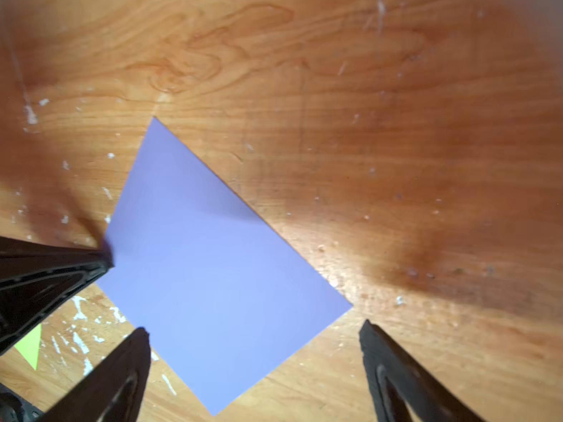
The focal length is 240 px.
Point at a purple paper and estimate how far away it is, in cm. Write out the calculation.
Pixel: (231, 301)
Edges: (119, 200), (283, 361)
Size in pixels = √((283 − 119)² + (361 − 200)²) = 230 px
Real size ≈ 14.6 cm
Depth = focal length × real size ÷ size in pixels = 240 × 14.6 ÷ 230 = 15.2 cm
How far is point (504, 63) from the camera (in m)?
0.081
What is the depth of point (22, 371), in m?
0.313
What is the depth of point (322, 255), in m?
0.121
